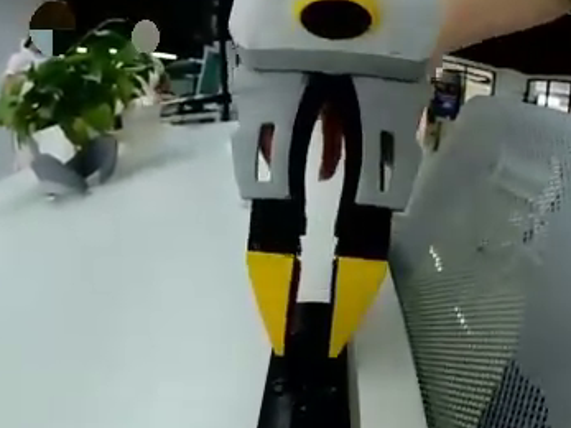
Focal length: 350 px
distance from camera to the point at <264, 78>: 6.3 inches
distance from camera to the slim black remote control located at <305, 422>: 5.2 inches
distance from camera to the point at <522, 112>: 8.0 inches
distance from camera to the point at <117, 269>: 10.8 inches
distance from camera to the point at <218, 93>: 66.3 inches
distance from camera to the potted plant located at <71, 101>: 20.9 inches
